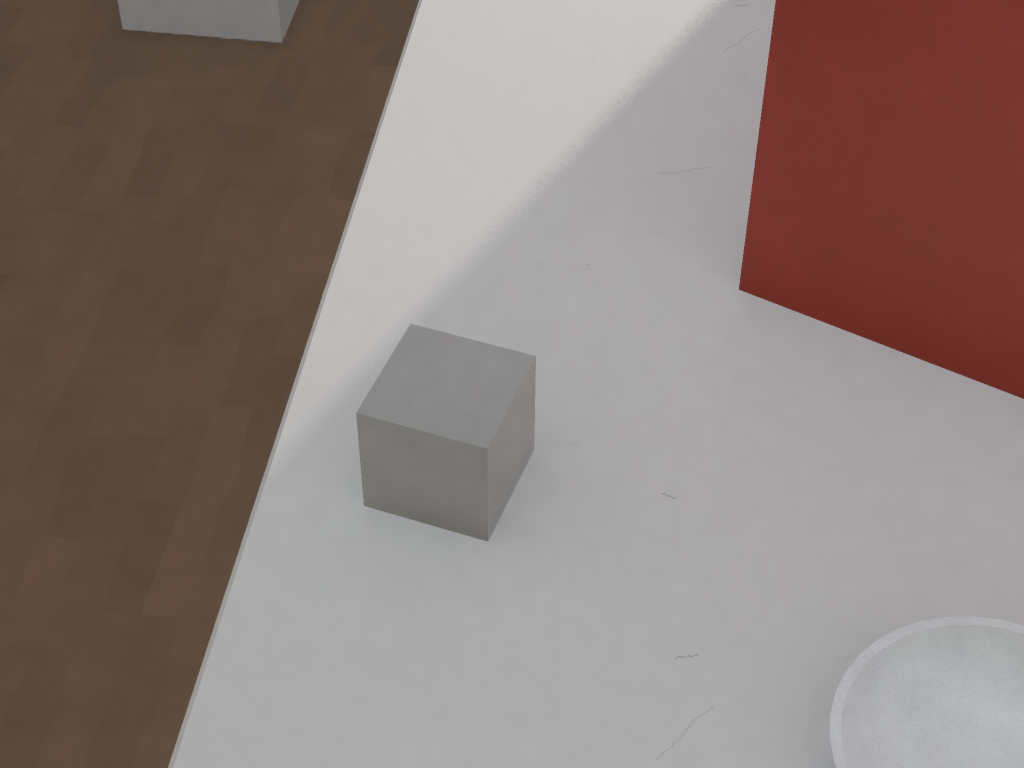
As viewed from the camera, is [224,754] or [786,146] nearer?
[224,754]

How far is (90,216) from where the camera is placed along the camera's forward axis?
1.924 m

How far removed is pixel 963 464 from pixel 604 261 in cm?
15.1

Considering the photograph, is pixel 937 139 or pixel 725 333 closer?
pixel 937 139

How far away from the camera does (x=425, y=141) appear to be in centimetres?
68.9

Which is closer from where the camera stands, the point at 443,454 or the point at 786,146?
the point at 443,454

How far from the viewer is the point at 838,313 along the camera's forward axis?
0.608 metres

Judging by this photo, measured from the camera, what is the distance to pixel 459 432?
1.696ft

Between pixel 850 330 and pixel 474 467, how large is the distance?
16.4 cm

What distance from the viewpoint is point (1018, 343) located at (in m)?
0.574

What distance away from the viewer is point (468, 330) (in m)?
0.611

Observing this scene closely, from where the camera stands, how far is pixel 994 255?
1.829 ft

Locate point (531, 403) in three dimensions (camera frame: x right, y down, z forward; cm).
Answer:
(0.6, 0.6, 55.0)

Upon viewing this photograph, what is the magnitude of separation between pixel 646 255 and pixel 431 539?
0.156 metres

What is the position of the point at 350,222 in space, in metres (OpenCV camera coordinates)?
(-0.061, -0.061, 0.653)

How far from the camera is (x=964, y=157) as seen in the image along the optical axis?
54.1cm

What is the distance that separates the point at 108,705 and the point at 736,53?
0.943 meters

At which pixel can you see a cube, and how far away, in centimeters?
[447, 431], 51.7 centimeters
